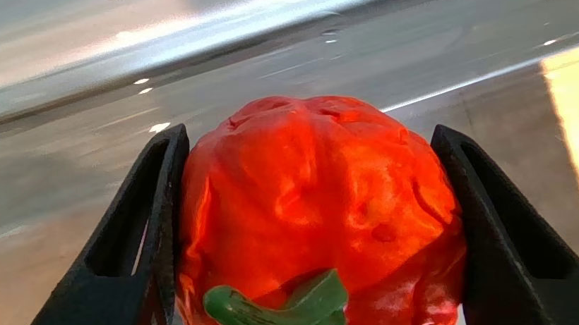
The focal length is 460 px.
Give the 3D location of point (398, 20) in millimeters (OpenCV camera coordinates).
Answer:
(70, -92, 292)

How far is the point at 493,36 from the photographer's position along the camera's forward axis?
0.295 meters

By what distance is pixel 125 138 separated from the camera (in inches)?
11.26

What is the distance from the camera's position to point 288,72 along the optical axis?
290 mm

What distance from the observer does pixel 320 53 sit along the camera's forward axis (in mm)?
290

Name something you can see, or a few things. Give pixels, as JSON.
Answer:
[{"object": "green stem", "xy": [280, 312]}, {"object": "orange-red fruit", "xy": [315, 239]}]

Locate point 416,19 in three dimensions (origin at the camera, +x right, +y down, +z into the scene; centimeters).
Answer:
(8.1, -9.2, 29.3)

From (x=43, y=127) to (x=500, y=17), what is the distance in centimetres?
30.3

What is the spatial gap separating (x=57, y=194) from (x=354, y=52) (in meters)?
0.211

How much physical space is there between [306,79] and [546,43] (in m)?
0.158

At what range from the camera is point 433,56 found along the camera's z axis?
29.3cm

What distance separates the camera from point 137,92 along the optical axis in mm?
287

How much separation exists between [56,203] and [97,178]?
31 millimetres

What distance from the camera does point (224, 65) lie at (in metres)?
0.290

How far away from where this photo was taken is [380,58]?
29.2 cm
